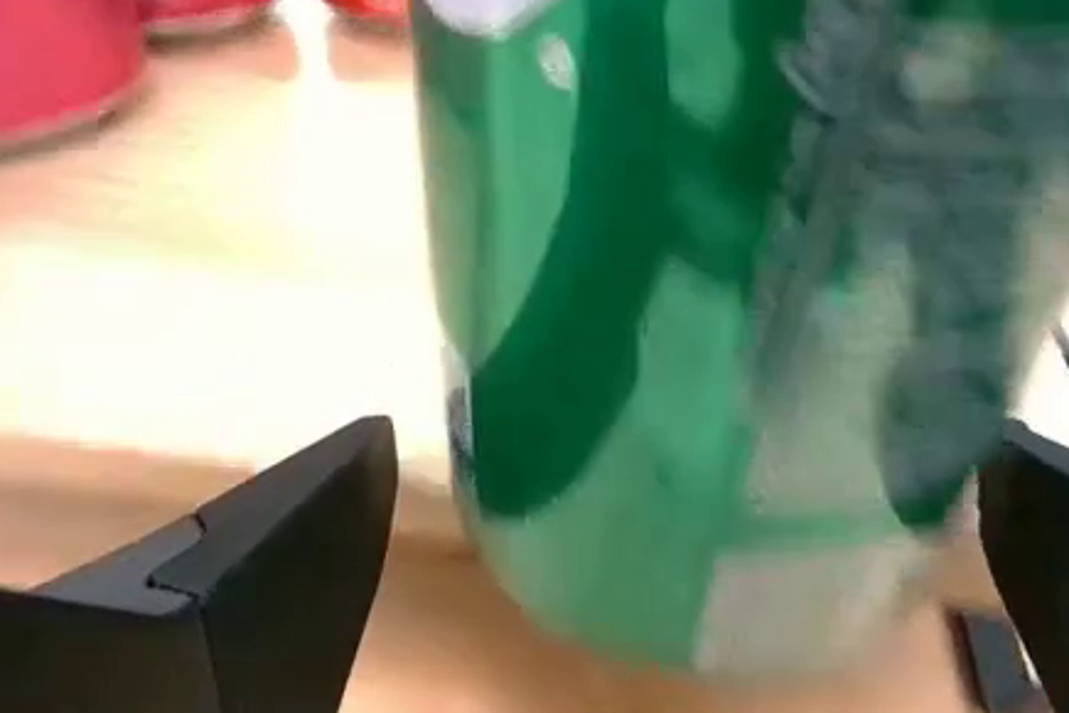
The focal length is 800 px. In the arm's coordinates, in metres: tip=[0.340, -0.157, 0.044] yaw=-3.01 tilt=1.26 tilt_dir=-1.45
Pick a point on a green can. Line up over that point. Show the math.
Green can: pixel (659, 244)
Where the gripper would land: (660, 660)
Gap right in the image ≈ -0.009 m
Gap up in the image ≈ -0.020 m (as if seen from straight overhead; perspective puts the point's pixel above the landing spot)
Image right, in the arm's axes = (cos(yaw), sin(yaw)) = (cos(-3.01), sin(-3.01)) = (-0.991, -0.131)
Image up, in the arm's axes = (-sin(yaw), cos(yaw)) = (0.131, -0.991)
Move = gap right * image right + gap up * image up = -0.009 * (-0.991, -0.131) + (-0.020) * (0.131, -0.991) = (0.006, 0.021) m
Target = tip + move = (0.340, -0.157) + (0.006, 0.021) = (0.346, -0.136) m
Length of the move = sqrt(0.006^2 + 0.021^2) = 0.022 m
Already lined up (within 0.02 m)? 0.022 >= 0.02, so no
